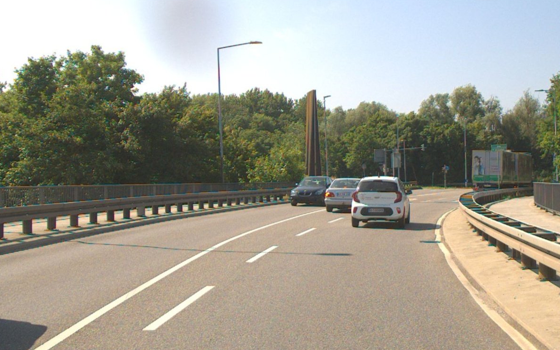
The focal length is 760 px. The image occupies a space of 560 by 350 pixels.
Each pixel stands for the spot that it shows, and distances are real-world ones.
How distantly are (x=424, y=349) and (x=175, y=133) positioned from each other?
3801cm

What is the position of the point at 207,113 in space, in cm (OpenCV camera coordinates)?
(-447, -359, 4739)

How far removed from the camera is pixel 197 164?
43794 millimetres

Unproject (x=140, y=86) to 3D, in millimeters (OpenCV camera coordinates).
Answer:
(-8733, -5279, 48475)

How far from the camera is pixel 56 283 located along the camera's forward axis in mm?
11248

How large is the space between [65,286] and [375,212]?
12731 mm

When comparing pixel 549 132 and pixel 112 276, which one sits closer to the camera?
pixel 112 276

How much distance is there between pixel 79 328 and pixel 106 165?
3246cm

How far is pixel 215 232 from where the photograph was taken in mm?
20869

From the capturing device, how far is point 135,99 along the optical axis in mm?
46820

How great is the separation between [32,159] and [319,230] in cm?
2622

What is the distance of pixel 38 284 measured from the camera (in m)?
11.2

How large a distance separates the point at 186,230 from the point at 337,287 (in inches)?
457

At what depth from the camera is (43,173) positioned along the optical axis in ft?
144

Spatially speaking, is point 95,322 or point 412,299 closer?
point 95,322

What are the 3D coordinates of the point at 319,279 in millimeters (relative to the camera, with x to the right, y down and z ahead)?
(585, 1496, 11453)

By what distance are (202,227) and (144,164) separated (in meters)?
20.3

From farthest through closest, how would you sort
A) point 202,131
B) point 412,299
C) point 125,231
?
point 202,131 > point 125,231 > point 412,299

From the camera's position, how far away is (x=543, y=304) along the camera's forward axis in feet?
28.2

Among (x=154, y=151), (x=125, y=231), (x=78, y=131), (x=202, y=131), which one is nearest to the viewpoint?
(x=125, y=231)

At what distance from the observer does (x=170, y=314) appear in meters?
8.90

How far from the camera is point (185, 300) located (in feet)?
31.8

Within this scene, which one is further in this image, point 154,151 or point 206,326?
point 154,151
